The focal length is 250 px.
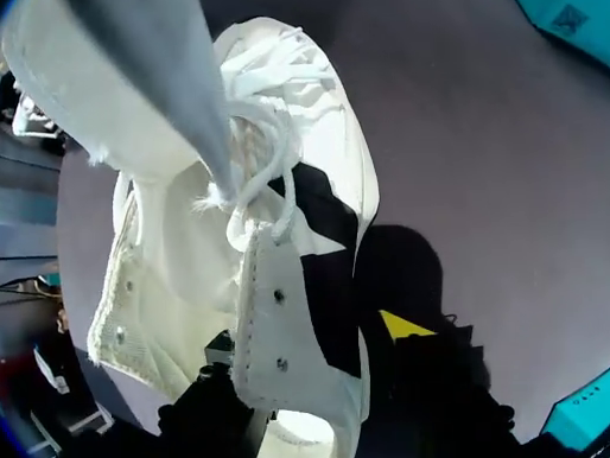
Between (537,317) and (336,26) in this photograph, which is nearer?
(537,317)

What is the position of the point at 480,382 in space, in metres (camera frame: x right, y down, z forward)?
(0.129, 0.122, 0.130)

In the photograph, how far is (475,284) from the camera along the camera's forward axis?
13.4 centimetres

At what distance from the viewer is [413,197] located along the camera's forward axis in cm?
14.4

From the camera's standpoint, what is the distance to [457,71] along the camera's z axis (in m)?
0.136

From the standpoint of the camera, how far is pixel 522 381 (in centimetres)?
11.9

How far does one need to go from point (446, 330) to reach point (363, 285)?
0.220 feet

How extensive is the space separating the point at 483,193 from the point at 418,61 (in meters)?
0.111

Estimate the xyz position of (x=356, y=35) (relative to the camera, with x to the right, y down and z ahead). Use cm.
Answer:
(3.6, -15.5, 15.2)

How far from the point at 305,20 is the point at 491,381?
1.112ft

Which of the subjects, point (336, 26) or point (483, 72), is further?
point (336, 26)

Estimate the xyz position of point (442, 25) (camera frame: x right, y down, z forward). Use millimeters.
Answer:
(111, -177, 137)

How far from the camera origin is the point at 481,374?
5.11 inches

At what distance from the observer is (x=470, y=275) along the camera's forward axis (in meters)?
0.135

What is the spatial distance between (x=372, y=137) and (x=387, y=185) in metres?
0.034

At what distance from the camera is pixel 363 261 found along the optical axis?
15.0 cm

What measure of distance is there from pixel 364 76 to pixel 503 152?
11.5cm

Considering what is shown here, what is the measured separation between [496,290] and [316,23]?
0.254 meters

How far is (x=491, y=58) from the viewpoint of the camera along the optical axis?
0.128 metres

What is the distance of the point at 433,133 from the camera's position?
0.141 m

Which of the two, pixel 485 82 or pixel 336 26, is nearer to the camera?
pixel 485 82
